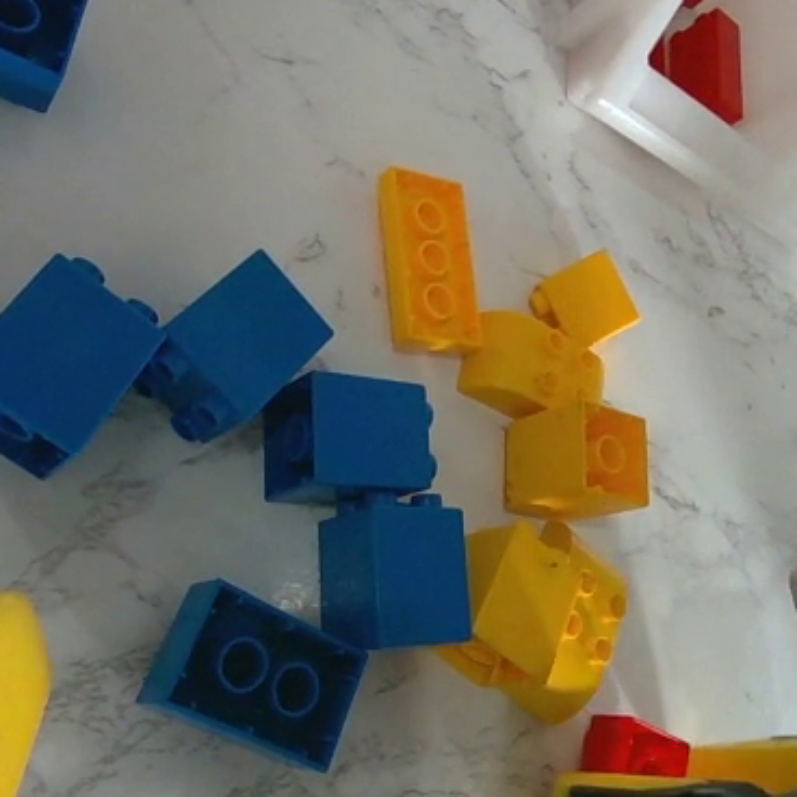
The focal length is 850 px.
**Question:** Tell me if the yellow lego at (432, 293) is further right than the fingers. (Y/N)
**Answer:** N

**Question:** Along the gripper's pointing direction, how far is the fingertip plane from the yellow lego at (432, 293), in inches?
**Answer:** around 8.1in

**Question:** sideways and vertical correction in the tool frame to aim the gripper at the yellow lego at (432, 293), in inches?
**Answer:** left: 0.6in; down: 1.9in

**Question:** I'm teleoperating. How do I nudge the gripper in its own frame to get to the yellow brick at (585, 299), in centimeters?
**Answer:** right: 4.3cm; down: 6.3cm; forward: 23.3cm

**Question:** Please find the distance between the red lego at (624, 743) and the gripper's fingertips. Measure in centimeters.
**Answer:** around 21.4cm

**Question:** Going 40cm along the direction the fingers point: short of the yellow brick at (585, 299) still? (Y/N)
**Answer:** N

